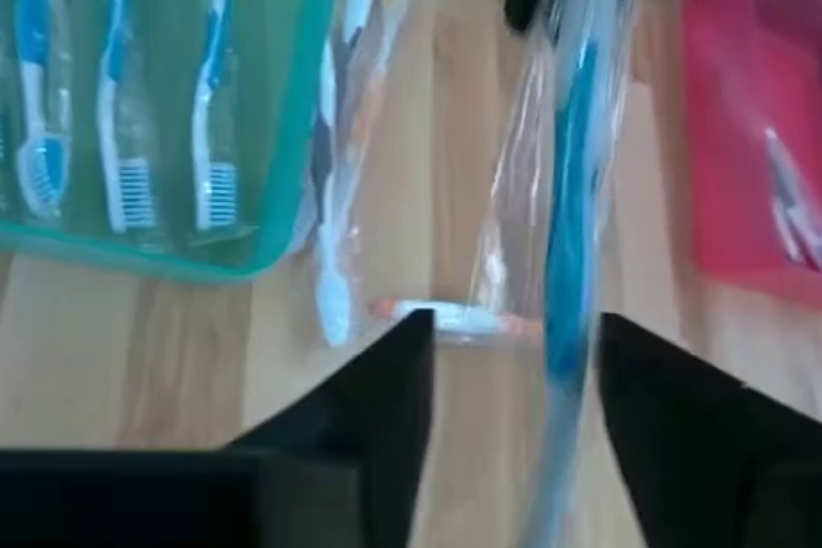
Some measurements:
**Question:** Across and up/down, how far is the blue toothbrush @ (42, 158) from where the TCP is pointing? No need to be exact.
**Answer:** Just 17 centimeters to the left and 1 centimeter up.

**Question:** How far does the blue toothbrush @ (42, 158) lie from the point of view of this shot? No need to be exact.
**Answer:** Estimated at 22 centimeters.

